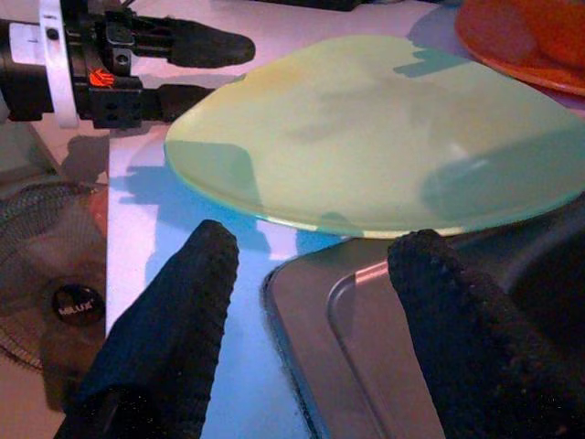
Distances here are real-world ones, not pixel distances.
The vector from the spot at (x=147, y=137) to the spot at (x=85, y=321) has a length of 0.604 m.
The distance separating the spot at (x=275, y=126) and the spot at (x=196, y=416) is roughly 0.197 m.
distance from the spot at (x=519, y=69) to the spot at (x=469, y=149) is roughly 0.108 m
